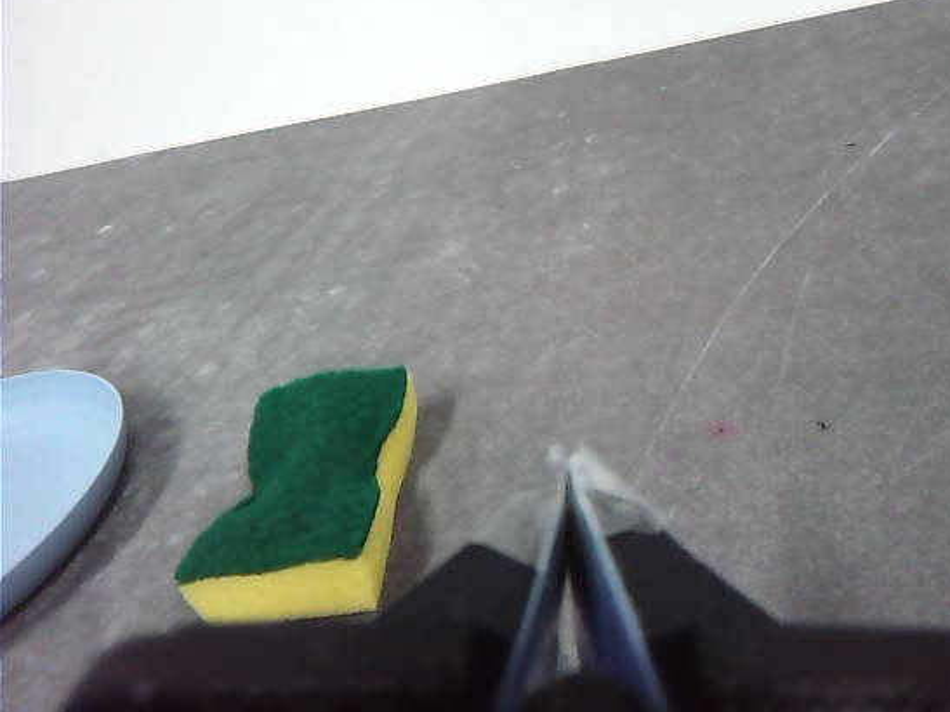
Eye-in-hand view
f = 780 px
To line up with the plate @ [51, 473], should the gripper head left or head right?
left
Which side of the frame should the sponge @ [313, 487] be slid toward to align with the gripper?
right
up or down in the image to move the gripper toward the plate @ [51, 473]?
down
